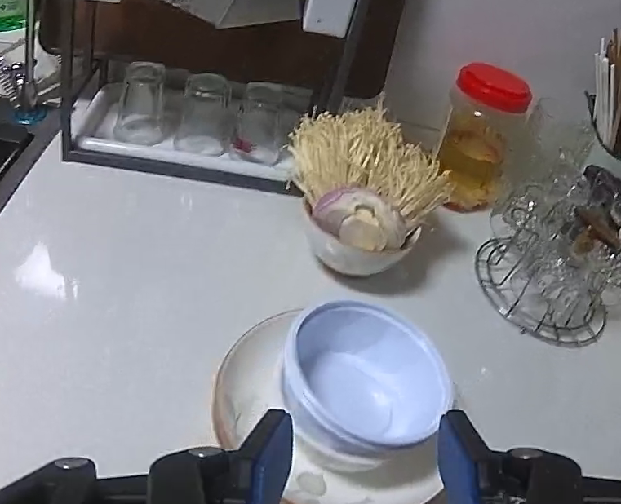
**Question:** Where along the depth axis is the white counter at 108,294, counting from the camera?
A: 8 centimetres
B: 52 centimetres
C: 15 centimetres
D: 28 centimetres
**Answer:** B

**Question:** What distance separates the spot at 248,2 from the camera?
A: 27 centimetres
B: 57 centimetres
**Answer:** B

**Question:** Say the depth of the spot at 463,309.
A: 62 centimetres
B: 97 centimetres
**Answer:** A

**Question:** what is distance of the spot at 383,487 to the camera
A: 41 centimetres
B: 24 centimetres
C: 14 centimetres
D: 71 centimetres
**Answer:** A

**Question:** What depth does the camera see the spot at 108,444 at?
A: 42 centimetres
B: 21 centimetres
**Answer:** A

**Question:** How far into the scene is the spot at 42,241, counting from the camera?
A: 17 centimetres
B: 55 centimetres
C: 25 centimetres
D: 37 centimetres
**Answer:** B

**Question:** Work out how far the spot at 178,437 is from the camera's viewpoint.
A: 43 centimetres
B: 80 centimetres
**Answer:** A

